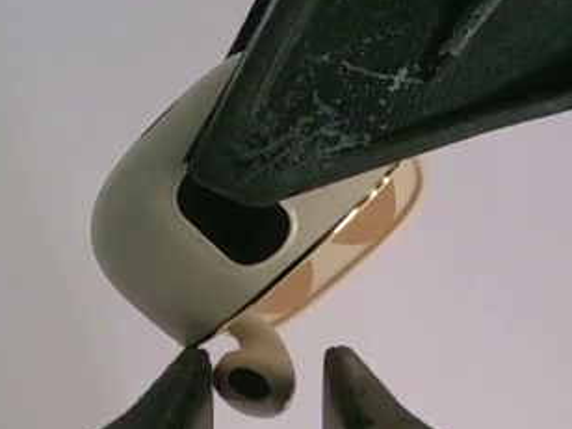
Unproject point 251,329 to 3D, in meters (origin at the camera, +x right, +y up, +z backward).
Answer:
(-0.006, -0.020, -0.136)

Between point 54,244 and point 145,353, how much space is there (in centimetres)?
13.1

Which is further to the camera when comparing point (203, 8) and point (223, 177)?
point (203, 8)

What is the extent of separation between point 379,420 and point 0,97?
0.682m

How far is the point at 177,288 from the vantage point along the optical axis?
13.3cm

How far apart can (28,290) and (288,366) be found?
2.037 feet

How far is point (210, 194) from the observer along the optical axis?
0.415ft

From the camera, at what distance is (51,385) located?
708 millimetres

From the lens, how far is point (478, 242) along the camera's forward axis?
85.5 cm

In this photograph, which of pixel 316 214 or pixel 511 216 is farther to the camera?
pixel 511 216

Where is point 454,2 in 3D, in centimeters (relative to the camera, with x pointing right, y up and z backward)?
(2.2, 2.8, -10.9)

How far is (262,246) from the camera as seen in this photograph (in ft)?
0.423

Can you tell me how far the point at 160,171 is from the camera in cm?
12.8

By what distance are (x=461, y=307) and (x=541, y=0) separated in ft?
2.496

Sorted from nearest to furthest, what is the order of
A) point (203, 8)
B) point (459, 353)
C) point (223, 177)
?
point (223, 177) → point (203, 8) → point (459, 353)

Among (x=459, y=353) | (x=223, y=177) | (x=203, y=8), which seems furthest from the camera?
(x=459, y=353)

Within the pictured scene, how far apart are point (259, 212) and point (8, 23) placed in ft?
2.186

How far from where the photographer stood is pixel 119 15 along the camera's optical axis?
758mm

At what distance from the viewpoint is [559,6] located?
0.109 metres

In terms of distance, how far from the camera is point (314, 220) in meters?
0.128

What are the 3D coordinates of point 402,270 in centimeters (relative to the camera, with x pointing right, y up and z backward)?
(11.9, -5.8, -82.7)
